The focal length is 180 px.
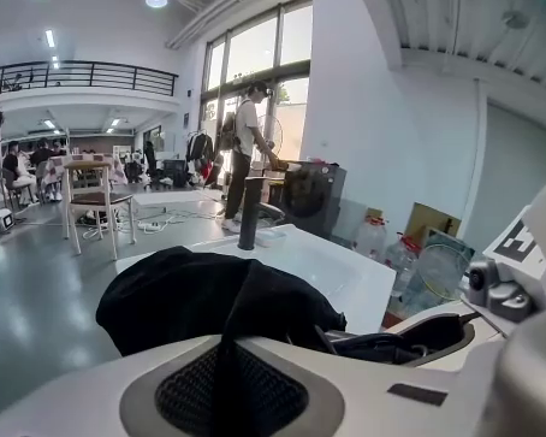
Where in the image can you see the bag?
[191, 294]

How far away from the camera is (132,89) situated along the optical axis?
375.9cm

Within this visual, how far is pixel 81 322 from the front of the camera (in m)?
0.458

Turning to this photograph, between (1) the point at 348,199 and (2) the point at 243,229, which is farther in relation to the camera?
(1) the point at 348,199

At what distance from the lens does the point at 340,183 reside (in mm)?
2221

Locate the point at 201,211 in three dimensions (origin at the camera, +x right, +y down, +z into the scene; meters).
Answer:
(-1.014, -0.122, 2.469)

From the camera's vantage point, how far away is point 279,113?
3392 mm

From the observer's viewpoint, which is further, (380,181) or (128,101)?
(128,101)

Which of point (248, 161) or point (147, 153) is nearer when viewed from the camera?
point (248, 161)

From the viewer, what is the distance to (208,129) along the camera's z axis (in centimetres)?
458.5

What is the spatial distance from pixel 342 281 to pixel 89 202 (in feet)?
4.660

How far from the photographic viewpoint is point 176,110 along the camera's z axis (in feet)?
16.236

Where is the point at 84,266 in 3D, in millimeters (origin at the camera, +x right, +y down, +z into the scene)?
(-1257, 291, 785)

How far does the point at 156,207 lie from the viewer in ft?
7.532

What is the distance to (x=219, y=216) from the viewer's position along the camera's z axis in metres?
2.418

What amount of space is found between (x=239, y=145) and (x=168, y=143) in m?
4.872

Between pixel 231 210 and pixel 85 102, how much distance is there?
5205 mm

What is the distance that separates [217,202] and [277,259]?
2.963m
